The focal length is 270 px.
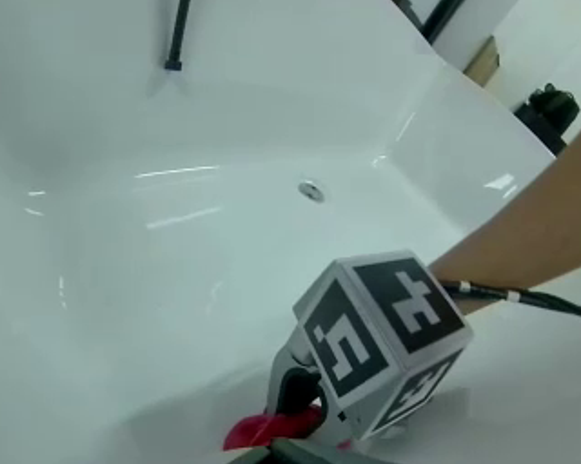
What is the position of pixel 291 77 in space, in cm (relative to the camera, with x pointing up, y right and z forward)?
(30.5, 0.5, 53.6)

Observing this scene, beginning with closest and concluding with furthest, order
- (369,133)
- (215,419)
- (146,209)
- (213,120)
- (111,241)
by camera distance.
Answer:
(215,419) < (111,241) < (146,209) < (213,120) < (369,133)

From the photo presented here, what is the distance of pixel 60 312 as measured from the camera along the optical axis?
0.741 feet

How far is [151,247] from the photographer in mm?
340

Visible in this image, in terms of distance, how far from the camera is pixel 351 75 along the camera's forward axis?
0.647m

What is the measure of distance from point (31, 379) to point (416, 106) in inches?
46.89

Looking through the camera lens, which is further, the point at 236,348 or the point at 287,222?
the point at 287,222

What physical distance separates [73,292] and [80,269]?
3.4 centimetres

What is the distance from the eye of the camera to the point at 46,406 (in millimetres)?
157

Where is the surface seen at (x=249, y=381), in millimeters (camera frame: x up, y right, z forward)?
(-163, -44, 267)

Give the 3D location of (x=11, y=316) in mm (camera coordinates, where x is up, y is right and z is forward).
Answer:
(-65, -286, 193)

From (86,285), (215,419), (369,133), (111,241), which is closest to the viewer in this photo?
(215,419)

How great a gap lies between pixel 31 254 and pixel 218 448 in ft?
1.023

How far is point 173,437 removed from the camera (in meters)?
0.190

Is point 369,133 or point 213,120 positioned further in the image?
point 369,133

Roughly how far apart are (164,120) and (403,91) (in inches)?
29.62

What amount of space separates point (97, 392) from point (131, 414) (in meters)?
0.041

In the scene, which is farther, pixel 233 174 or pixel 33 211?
pixel 233 174

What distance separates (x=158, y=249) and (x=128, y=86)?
23.1 cm

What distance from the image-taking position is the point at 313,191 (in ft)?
2.035

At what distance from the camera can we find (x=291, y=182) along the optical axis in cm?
60.7

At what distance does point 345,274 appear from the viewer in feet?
0.437

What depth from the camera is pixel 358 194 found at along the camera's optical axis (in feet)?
2.340
